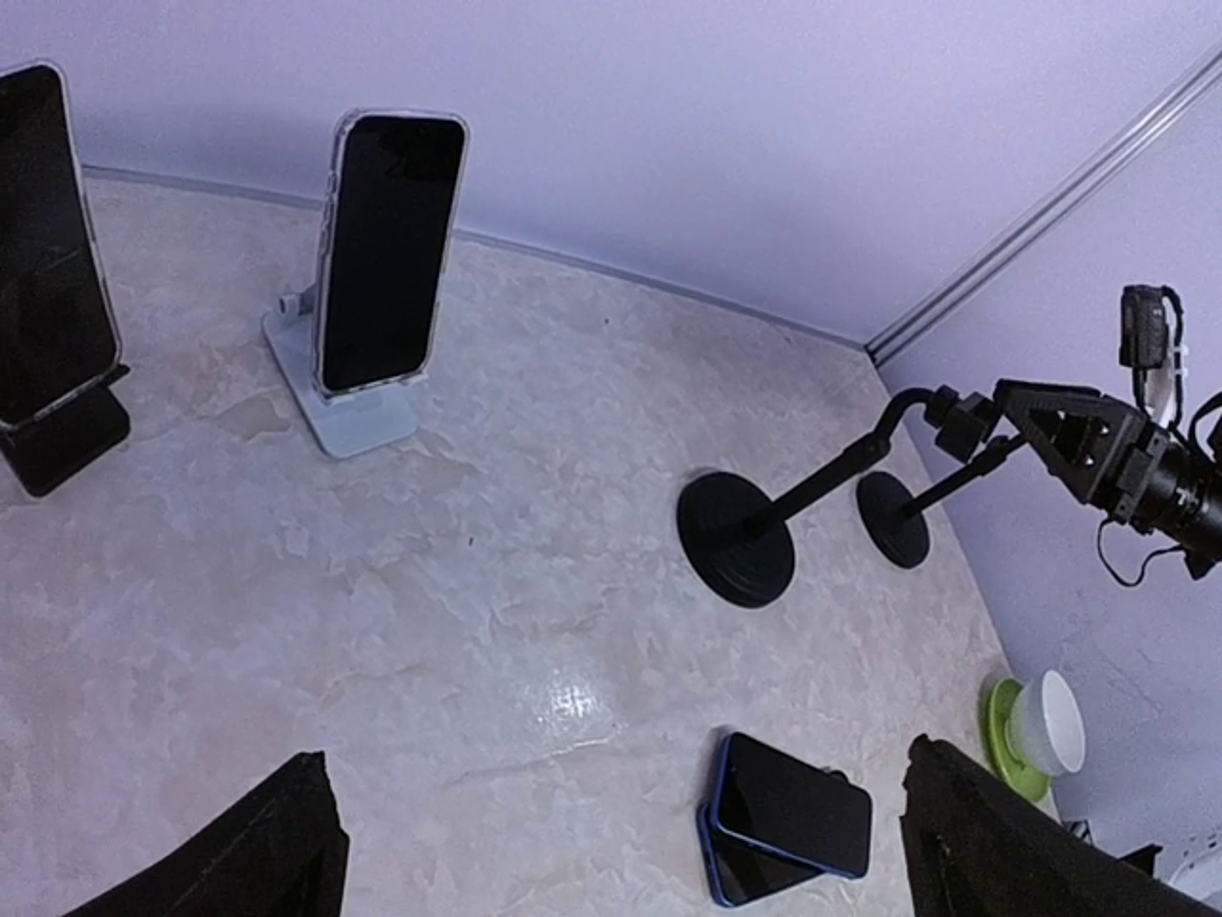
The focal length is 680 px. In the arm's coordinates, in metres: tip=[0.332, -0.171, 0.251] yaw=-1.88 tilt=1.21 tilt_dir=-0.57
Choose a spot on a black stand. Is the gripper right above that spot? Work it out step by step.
Black stand: pixel (48, 449)
Going straight down, the gripper lands at: (327, 853)
Gap right in the image ~ -0.187 m
Gap up in the image ~ 0.149 m
Image right, in the arm's axes = (cos(yaw), sin(yaw)) = (cos(-1.88), sin(-1.88)) = (-0.304, -0.953)
Image up, in the arm's axes = (-sin(yaw), cos(yaw)) = (0.953, -0.304)
Move = gap right * image right + gap up * image up = -0.187 * (-0.304, -0.953) + 0.149 * (0.953, -0.304) = (0.199, 0.133) m
New position = tip + move = (0.332, -0.171) + (0.199, 0.133) = (0.531, -0.038) m
Distance to move = sqrt(0.199**2 + 0.133**2) = 0.239 m
Lined up (within 0.02 m)? 0.239 >= 0.02, so no
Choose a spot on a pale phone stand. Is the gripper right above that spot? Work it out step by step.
Pale phone stand: pixel (350, 425)
Going straight down, the gripper lands at: (327, 853)
Gap right in the image ~ -0.032 m (measured parallel to the ground, though from here the point appears right of the landing spot)
Gap up in the image ~ 0.232 m
Image right, in the arm's axes = (cos(yaw), sin(yaw)) = (cos(-1.88), sin(-1.88)) = (-0.304, -0.953)
Image up, in the arm's axes = (-sin(yaw), cos(yaw)) = (0.953, -0.304)
Move = gap right * image right + gap up * image up = -0.032 * (-0.304, -0.953) + 0.232 * (0.953, -0.304) = (0.231, -0.040) m
New position = tip + move = (0.332, -0.171) + (0.231, -0.040) = (0.563, -0.211) m
Distance to move = sqrt(0.231**2 + (-0.040)**2) = 0.234 m
Lined up (within 0.02 m)? 0.234 >= 0.02, so no
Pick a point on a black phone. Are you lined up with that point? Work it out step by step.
Black phone: pixel (791, 810)
Going straight down, the gripper lands at: (327, 853)
Gap right in the image ~ 0.285 m
Gap up in the image ~ 0.043 m
Image right, in the arm's axes = (cos(yaw), sin(yaw)) = (cos(-1.88), sin(-1.88)) = (-0.304, -0.953)
Image up, in the arm's axes = (-sin(yaw), cos(yaw)) = (0.953, -0.304)
Move = gap right * image right + gap up * image up = 0.285 * (-0.304, -0.953) + 0.043 * (0.953, -0.304) = (-0.046, -0.285) m
New position = tip + move = (0.332, -0.171) + (-0.046, -0.285) = (0.286, -0.456) m
Distance to move = sqrt((-0.046)**2 + (-0.285)**2) = 0.289 m
Lined up (within 0.02 m)? 0.289 >= 0.02, so no
